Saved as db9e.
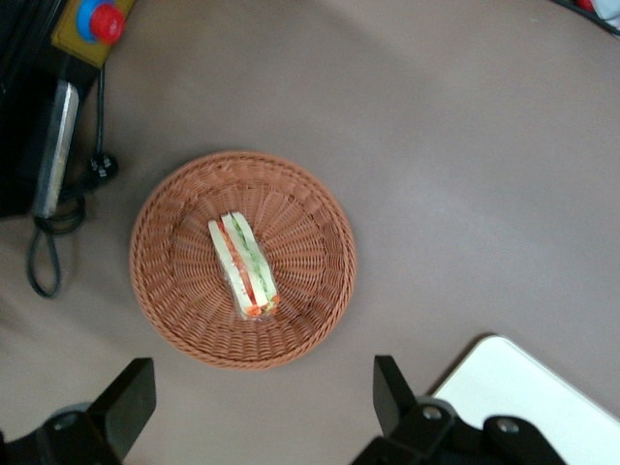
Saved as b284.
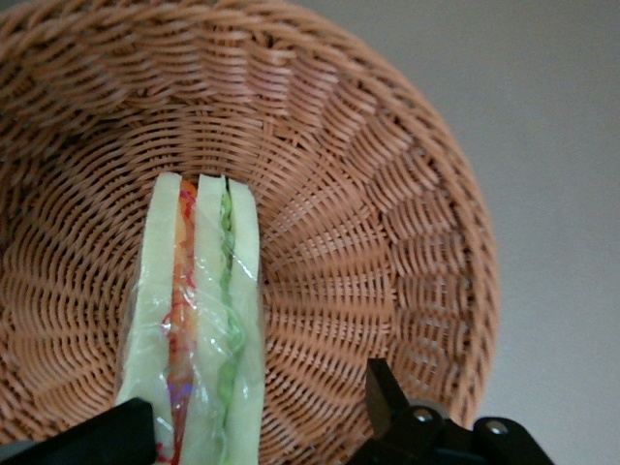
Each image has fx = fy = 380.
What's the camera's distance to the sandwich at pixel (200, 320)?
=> 13.8 cm
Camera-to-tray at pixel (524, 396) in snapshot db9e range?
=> 59.0 cm
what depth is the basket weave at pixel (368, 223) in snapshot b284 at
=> 21.3 cm
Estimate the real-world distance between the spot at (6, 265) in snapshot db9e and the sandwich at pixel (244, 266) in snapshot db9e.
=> 36.7 cm
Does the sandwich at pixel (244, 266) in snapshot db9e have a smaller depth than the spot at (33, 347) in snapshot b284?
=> No
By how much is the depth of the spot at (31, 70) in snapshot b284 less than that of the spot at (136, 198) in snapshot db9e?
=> 36.3 cm
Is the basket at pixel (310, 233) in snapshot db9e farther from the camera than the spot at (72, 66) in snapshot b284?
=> Yes
